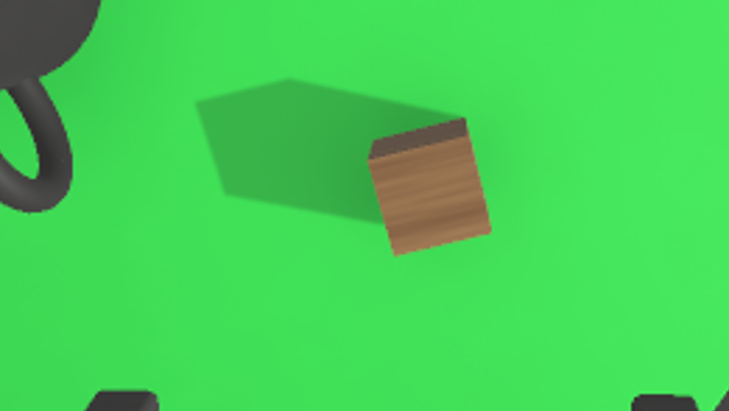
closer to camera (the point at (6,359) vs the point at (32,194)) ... point at (32,194)
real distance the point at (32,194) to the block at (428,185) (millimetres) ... 114
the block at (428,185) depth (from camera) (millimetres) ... 286
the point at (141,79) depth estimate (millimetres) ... 317
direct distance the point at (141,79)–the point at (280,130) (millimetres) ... 48
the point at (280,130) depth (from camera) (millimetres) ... 318
